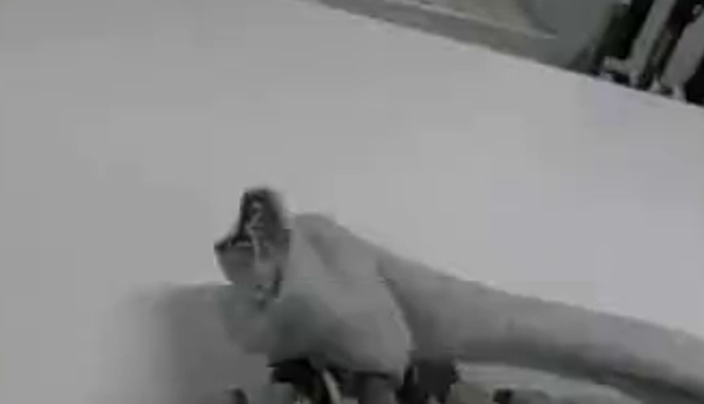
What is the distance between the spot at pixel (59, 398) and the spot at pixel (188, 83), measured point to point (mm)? 220 mm
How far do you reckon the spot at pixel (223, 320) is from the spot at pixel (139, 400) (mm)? 41 mm
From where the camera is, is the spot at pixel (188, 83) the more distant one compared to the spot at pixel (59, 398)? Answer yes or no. yes
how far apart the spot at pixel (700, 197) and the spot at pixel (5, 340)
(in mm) 370 mm
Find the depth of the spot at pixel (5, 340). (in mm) 199 mm
